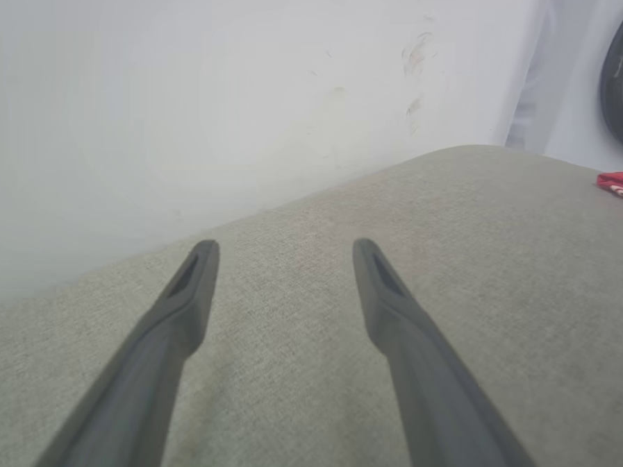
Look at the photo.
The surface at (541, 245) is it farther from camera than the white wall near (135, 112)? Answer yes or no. No
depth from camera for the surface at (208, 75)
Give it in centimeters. 37.8 centimeters
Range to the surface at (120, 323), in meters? 0.184 meters
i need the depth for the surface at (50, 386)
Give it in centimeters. 14.8 centimeters
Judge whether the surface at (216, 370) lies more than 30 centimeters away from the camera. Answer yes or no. No
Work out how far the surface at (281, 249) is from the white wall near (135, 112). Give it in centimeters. 23.4 centimeters
